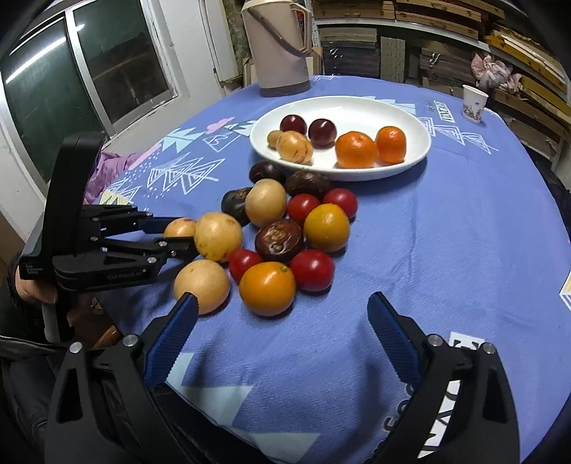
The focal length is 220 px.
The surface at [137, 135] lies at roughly 103.6 cm from the camera.
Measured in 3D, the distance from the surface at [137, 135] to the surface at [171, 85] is 45.3 cm.
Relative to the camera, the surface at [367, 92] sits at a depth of 46.3 cm.
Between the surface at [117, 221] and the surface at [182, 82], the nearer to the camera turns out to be the surface at [117, 221].
